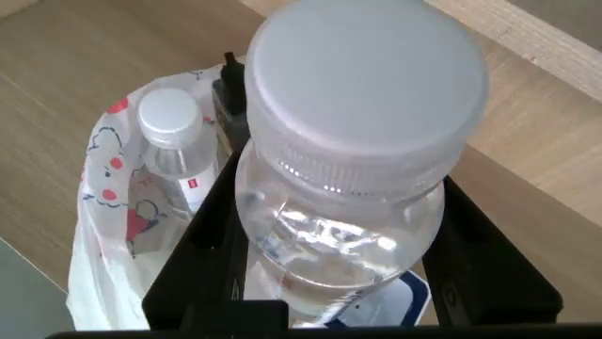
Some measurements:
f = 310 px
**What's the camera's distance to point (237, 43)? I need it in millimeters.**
about 454 millimeters

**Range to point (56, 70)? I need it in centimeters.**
about 37.3 centimeters

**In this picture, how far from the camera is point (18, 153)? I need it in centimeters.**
about 32.1 centimeters

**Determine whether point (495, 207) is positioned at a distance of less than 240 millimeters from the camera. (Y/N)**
N

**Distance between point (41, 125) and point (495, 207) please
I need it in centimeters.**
about 56.7 centimeters

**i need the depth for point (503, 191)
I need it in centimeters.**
about 42.3 centimeters

